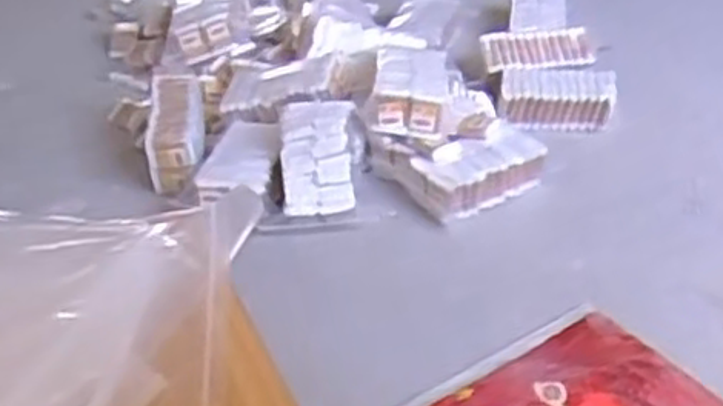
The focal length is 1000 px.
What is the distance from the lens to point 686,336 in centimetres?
154.1

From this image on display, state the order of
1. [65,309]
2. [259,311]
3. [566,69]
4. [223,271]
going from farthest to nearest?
1. [566,69]
2. [259,311]
3. [223,271]
4. [65,309]

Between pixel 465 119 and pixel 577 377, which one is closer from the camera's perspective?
pixel 577 377

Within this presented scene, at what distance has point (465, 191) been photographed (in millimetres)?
1603

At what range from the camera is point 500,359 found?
1.35 meters

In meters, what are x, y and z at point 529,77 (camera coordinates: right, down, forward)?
(0.329, -0.245, 1.919)

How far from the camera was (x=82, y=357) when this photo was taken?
571 mm

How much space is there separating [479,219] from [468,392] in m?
0.40

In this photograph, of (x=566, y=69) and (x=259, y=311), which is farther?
(x=566, y=69)

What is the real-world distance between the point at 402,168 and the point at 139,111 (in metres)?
0.62

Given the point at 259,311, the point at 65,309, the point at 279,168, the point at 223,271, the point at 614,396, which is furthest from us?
the point at 279,168

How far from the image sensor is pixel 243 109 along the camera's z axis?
1.85 meters

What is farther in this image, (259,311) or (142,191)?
(142,191)

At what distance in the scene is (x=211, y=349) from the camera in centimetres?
59.2

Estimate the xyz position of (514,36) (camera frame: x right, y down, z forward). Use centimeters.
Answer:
(30.9, -33.7, 198.6)

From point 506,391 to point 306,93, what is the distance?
715 millimetres

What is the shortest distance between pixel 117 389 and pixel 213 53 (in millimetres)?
1595

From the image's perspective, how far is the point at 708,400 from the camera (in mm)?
1236

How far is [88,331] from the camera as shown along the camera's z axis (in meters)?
0.59

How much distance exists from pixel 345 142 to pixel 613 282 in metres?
0.50

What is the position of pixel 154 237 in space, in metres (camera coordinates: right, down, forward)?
(-0.138, 0.023, 0.682)

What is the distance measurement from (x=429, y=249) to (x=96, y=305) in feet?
3.35

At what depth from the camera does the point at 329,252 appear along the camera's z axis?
62.41 inches
